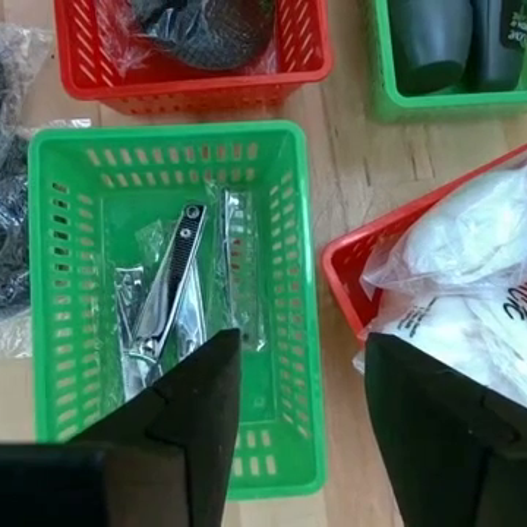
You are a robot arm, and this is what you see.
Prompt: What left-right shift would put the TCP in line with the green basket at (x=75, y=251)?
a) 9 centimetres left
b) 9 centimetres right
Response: a

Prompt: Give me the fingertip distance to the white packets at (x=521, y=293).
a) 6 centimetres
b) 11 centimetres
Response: b

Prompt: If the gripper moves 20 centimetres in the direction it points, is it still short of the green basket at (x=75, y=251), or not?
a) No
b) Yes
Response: a

